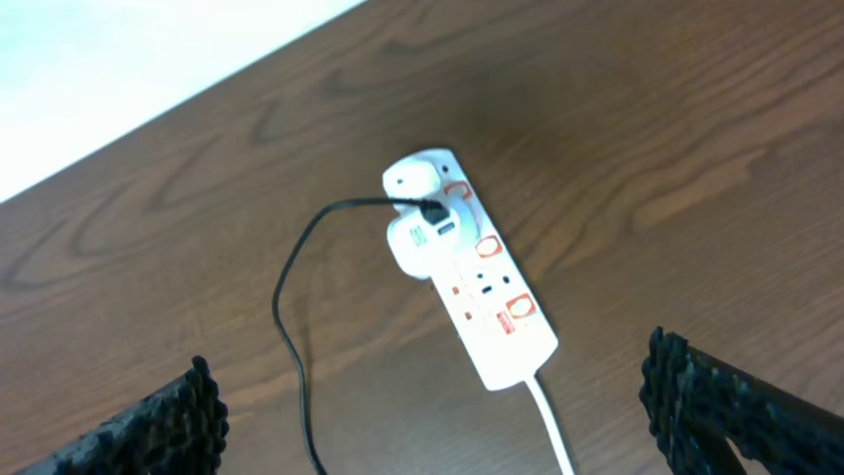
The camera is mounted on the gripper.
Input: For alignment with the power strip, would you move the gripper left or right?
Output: Right.
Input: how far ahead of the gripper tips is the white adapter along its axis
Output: 8.6 in.
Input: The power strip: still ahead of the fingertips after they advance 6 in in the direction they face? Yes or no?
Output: Yes.
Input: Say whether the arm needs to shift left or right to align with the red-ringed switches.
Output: Right.
